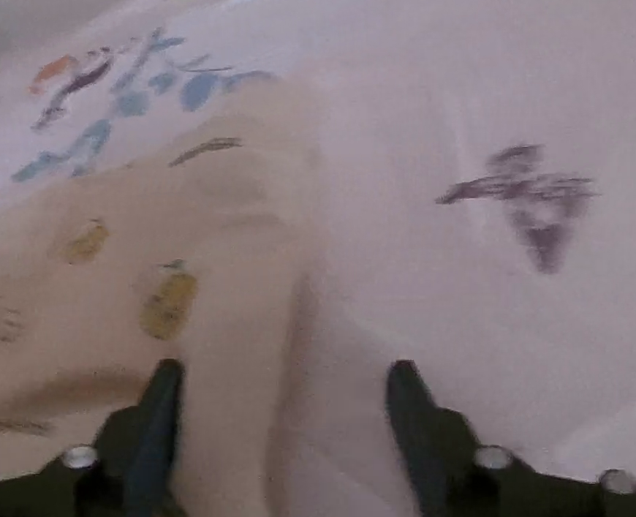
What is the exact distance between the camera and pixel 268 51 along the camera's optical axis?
25.1cm

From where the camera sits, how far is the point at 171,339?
0.13 metres

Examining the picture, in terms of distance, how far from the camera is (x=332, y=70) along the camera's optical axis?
217 millimetres

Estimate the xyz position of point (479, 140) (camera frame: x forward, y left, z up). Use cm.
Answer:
(16.3, -6.3, 4.6)

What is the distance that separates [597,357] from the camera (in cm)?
10.6

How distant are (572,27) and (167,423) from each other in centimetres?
25.9

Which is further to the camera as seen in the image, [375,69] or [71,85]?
[71,85]

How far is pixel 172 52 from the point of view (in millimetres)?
300

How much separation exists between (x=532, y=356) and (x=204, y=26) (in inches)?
12.65

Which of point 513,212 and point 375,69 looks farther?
point 375,69

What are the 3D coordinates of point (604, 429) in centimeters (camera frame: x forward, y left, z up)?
(9.5, -7.7, -4.5)

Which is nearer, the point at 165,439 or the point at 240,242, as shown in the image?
the point at 165,439

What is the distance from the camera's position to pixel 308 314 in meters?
0.15

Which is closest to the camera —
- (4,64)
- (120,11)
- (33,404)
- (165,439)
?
(165,439)

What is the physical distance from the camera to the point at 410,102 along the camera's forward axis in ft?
0.61

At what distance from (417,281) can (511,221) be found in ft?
0.13

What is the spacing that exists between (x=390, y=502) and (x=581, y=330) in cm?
7.2

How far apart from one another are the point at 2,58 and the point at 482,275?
30.29 inches

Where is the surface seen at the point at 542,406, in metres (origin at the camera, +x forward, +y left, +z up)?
(0.105, -0.061, -0.040)

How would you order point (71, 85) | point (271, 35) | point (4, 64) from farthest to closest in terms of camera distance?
1. point (4, 64)
2. point (71, 85)
3. point (271, 35)

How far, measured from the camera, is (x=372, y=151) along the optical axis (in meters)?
0.18

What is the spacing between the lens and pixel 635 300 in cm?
11.4

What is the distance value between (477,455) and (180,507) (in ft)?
0.25
